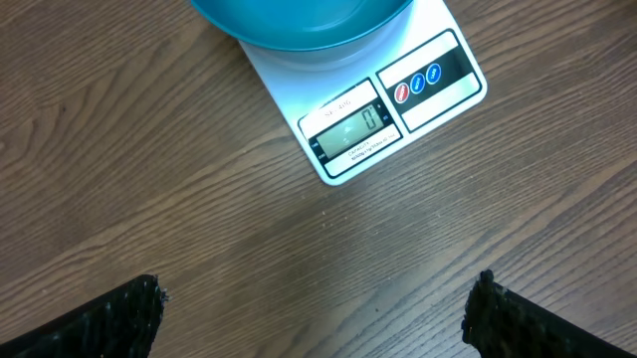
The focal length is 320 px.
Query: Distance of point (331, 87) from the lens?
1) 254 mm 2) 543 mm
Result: 1)
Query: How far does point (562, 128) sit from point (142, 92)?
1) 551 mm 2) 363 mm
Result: 2)
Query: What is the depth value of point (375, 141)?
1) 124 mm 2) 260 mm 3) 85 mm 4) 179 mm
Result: 2)
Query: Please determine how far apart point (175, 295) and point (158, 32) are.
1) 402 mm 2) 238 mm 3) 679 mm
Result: 2)
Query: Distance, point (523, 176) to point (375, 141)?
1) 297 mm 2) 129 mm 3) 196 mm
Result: 2)
